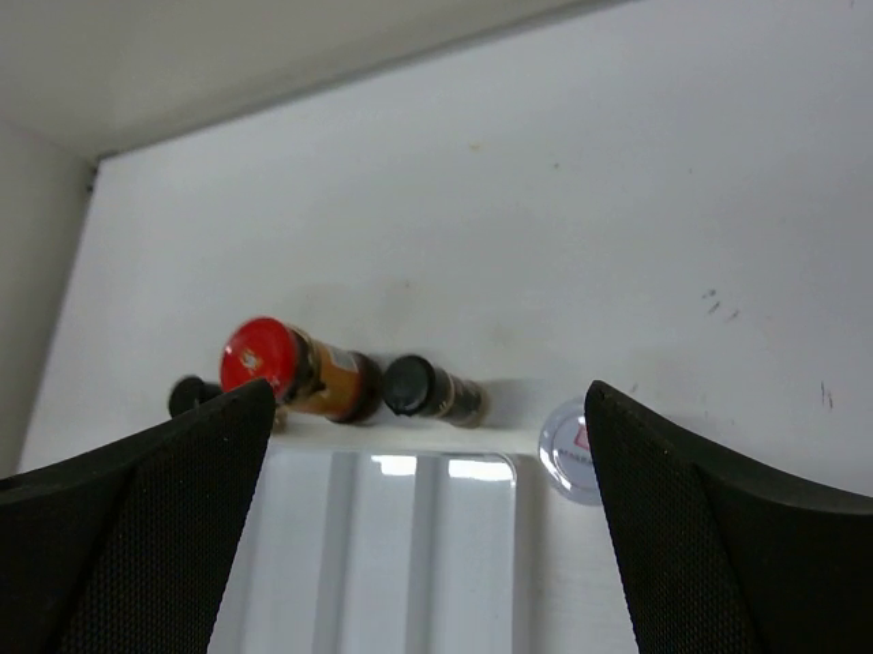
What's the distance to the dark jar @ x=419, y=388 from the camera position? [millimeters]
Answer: 349 millimetres
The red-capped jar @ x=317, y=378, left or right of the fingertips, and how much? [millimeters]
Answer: 92 millimetres left
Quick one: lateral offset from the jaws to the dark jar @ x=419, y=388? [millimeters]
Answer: 14 millimetres left
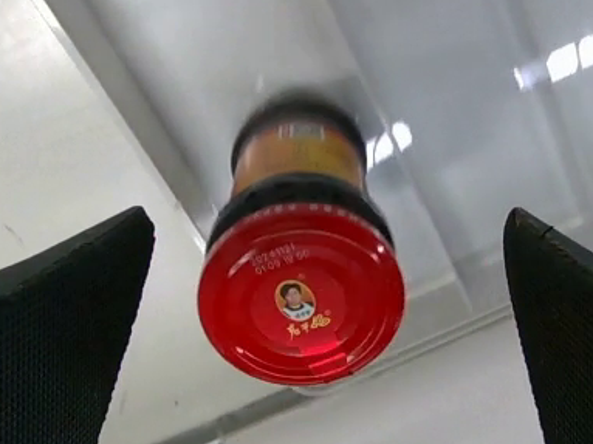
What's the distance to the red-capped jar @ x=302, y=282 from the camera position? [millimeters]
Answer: 187 millimetres
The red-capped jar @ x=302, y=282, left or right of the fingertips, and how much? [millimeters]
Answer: 8 millimetres left
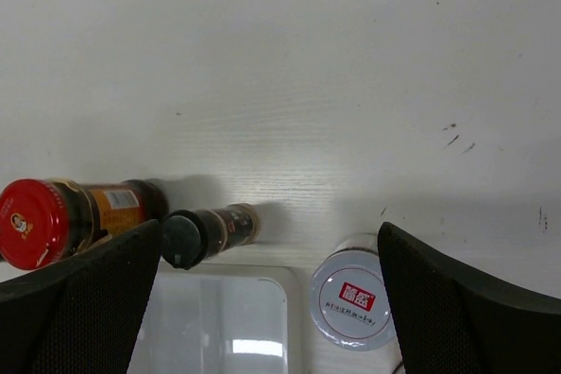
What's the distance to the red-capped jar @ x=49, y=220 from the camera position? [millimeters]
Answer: 253 millimetres
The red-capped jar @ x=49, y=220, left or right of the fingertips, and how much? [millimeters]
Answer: 155 millimetres left
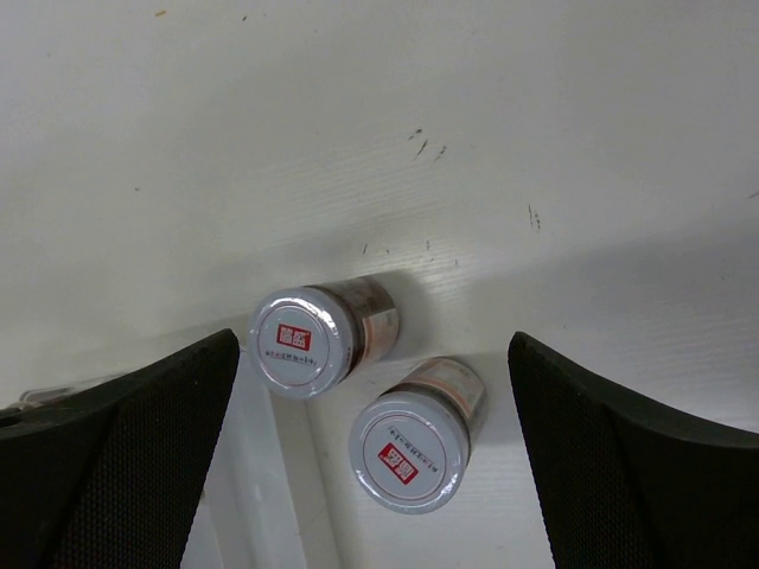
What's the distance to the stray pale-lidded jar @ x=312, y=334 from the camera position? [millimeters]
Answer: 247 millimetres
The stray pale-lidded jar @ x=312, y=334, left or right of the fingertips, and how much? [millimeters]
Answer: 36 millimetres left
